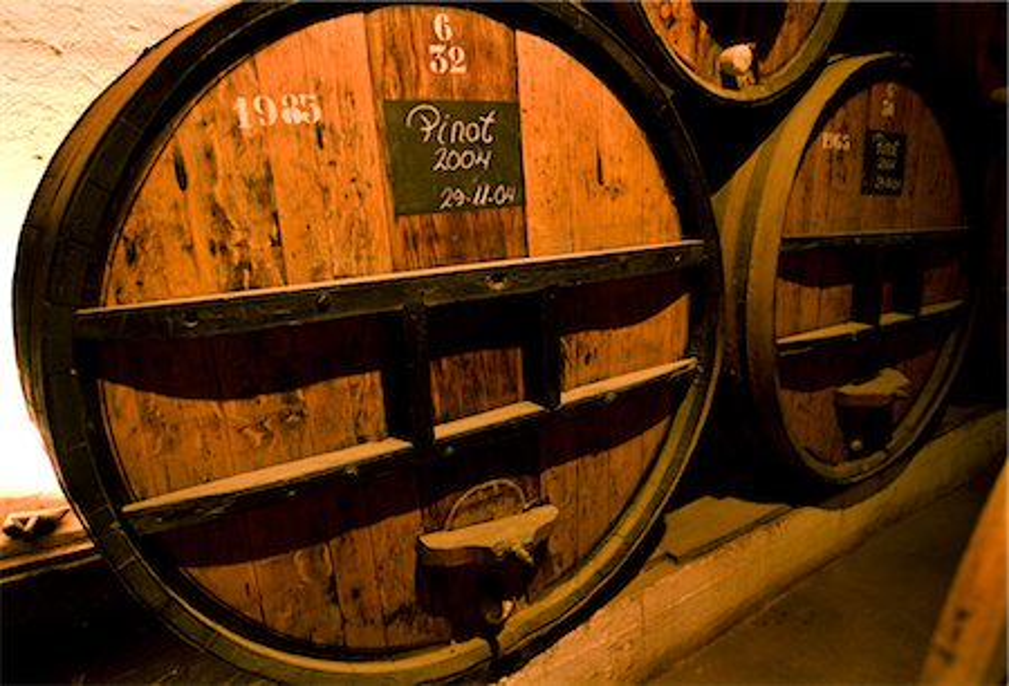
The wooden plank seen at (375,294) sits 61.7 inches from the camera.
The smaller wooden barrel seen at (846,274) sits 103.6 inches from the camera.
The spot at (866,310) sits 104.6 inches from the camera.
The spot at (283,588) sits 65.5 inches from the camera.
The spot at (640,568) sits 96.3 inches from the camera.
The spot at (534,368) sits 73.8 inches from the camera.
